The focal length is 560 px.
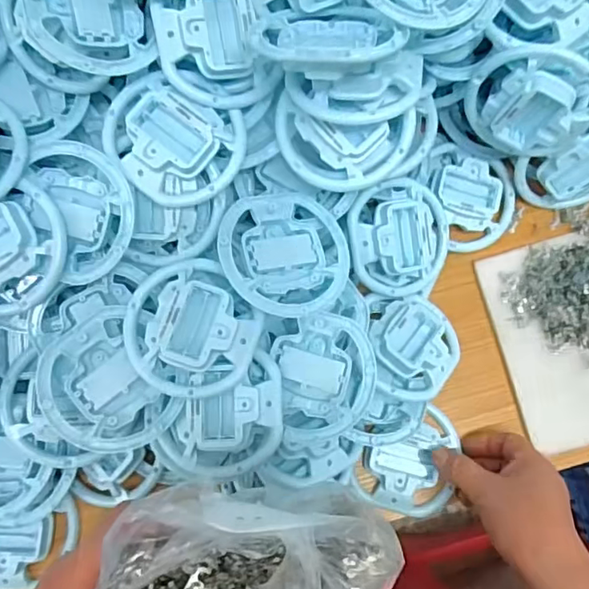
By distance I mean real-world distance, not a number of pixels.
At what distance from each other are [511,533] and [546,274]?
0.775 ft

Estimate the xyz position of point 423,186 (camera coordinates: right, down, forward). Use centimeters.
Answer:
(11.7, -9.8, 50.8)

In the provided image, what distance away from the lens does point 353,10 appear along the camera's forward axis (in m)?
0.409

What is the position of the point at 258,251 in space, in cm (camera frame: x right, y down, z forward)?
(-2.8, -3.3, 43.7)

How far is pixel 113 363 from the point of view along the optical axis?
0.427m

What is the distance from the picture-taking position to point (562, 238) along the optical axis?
0.539 m

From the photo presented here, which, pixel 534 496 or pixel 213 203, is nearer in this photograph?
pixel 534 496

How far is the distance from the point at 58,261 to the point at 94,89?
0.144m

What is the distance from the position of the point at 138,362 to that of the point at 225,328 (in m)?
0.069

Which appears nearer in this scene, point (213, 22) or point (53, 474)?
point (213, 22)

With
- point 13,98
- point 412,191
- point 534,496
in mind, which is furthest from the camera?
point 412,191

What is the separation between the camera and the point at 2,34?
424 mm

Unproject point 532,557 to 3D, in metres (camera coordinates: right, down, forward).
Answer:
(0.159, 0.176, 0.374)

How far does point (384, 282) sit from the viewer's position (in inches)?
20.21

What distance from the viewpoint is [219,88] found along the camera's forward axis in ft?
1.415

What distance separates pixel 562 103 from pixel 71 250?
0.387m

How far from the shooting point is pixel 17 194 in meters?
0.422

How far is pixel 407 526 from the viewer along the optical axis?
47.76 inches

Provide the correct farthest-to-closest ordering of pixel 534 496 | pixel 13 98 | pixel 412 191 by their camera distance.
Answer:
pixel 412 191 → pixel 13 98 → pixel 534 496

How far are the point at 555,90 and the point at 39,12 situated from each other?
0.373 m

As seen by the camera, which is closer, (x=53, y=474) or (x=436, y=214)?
(x=53, y=474)

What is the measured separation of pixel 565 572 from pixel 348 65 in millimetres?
355

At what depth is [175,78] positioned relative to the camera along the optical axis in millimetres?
406
